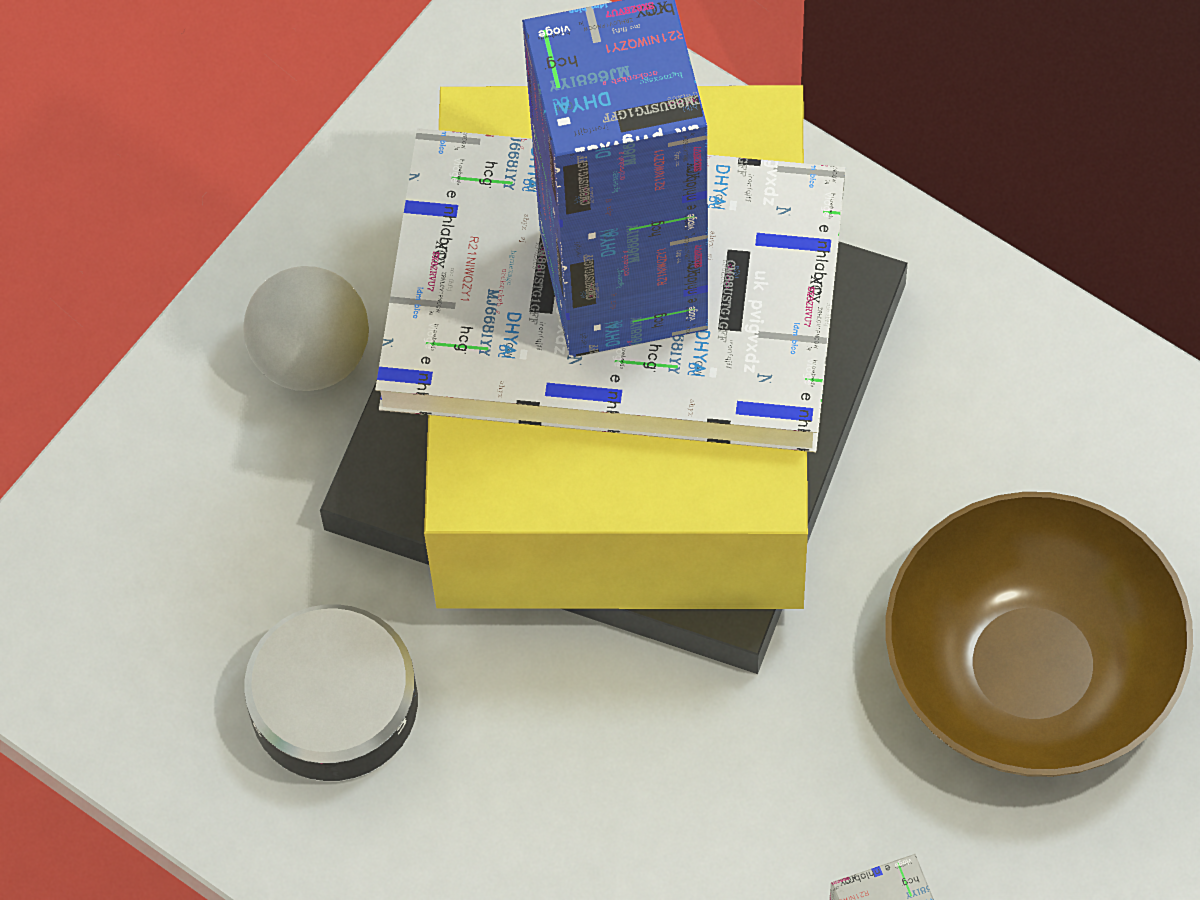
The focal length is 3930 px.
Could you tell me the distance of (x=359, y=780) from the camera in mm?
1971

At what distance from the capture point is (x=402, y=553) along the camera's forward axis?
2019mm

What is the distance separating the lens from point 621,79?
1744 mm

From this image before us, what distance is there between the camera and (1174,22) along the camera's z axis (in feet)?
8.169

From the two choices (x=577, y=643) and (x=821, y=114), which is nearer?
(x=577, y=643)

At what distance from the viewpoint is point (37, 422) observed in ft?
9.700

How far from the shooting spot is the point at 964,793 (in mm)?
1960

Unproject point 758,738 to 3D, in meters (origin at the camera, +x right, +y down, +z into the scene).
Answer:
(0.080, 0.145, 1.975)

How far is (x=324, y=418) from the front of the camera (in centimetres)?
205.8

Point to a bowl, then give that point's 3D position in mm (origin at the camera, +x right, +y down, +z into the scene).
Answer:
(1039,633), at (223, 93, 1991)

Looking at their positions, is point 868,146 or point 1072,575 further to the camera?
point 868,146

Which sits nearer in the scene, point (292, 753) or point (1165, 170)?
point (292, 753)

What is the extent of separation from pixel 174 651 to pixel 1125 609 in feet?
1.585

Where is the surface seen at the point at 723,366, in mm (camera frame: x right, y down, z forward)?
(60, -40, 1904)

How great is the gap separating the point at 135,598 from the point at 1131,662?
1.667 feet

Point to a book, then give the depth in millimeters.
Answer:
(510, 332), 1915 millimeters

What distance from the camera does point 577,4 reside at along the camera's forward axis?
2.162 m

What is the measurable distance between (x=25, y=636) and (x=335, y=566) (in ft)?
0.532

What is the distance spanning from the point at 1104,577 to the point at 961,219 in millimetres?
225
